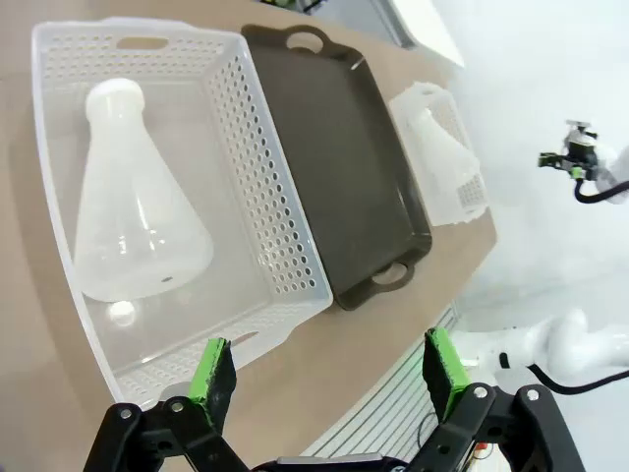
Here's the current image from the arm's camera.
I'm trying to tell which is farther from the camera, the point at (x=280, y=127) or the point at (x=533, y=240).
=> the point at (x=533, y=240)
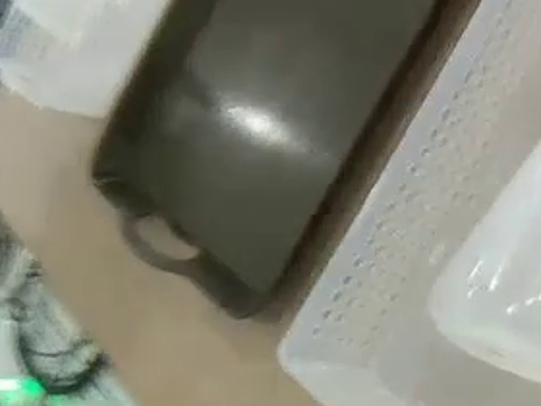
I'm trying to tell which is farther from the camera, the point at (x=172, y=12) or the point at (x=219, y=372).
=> the point at (x=172, y=12)
